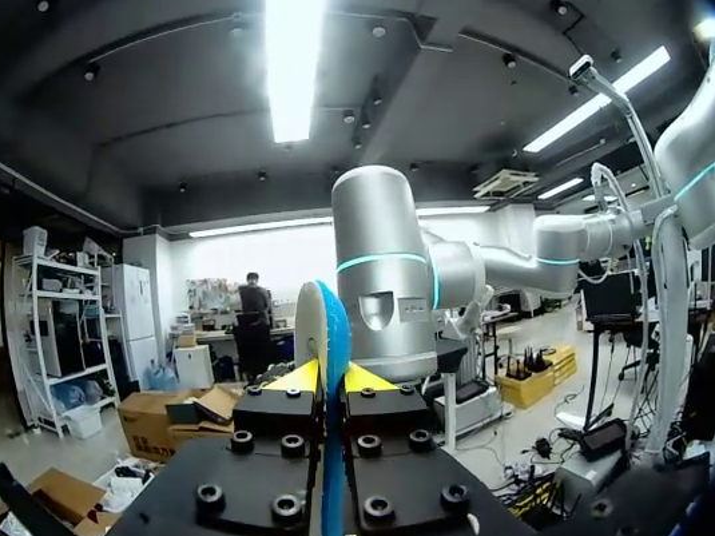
* **the insole near column 330, row 334 depth estimate:** 0.11 m
* **depth of point column 304, row 70:** 1.42 m
* **depth reading for point column 421, row 76:** 2.17 m
* **viewer distance to point column 142, row 56:** 1.43 m
* **front-most of point column 131, row 344, point column 369, row 52:** point column 369, row 52
* **nearer of point column 111, row 229 and point column 230, row 185:** point column 111, row 229
* **real distance the insole near column 330, row 334 to point column 131, row 344:** 4.18 m
